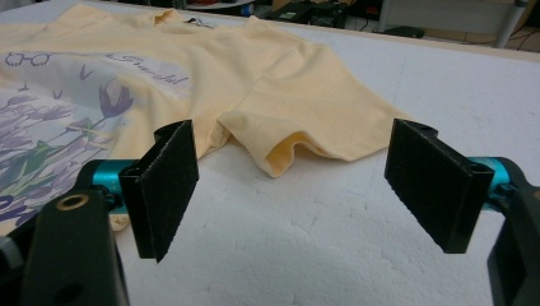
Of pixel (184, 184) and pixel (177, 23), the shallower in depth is pixel (184, 184).
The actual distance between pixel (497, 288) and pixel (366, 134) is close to 13.5 centimetres.
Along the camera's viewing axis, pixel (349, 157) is 17.7 centimetres out.
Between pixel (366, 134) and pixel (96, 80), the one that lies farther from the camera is pixel (96, 80).
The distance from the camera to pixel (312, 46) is 29.6 centimetres.
